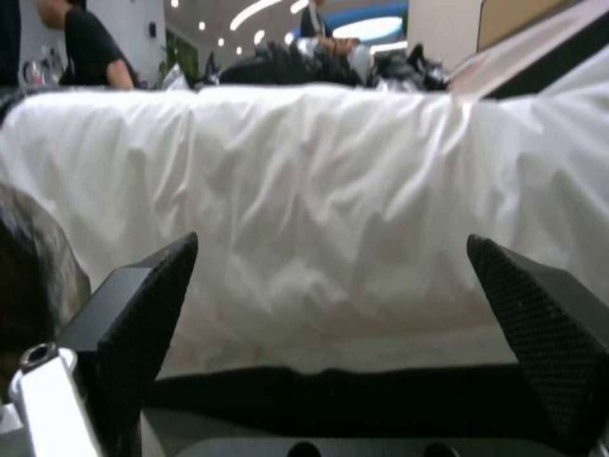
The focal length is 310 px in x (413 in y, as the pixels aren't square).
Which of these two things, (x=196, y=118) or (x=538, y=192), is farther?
(x=196, y=118)

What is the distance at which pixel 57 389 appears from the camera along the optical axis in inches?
2.42

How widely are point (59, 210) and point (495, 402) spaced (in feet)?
1.59

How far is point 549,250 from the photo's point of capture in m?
0.24

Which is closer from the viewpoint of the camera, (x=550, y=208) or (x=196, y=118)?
(x=550, y=208)

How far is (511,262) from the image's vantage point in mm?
96

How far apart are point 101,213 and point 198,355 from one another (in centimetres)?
16.1

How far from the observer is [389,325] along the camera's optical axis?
0.28 m

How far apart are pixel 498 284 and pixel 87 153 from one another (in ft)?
1.32

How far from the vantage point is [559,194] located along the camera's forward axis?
24.5cm

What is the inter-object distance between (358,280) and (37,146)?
0.38m

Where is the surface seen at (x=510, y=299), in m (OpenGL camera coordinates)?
(0.064, -0.016, -0.097)

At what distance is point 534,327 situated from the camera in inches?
3.43

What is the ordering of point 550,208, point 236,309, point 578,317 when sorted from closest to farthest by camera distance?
point 578,317 → point 550,208 → point 236,309

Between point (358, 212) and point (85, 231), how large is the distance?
0.990 feet

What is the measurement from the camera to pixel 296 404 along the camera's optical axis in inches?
13.23

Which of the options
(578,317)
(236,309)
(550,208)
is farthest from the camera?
(236,309)

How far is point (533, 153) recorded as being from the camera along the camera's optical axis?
10.11 inches

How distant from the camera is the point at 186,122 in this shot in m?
0.34

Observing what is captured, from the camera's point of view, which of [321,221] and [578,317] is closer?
[578,317]

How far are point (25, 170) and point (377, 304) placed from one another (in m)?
0.41

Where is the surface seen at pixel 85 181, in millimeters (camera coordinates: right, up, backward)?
(-250, 40, -342)

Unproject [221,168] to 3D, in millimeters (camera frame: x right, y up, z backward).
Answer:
(-91, 48, -324)
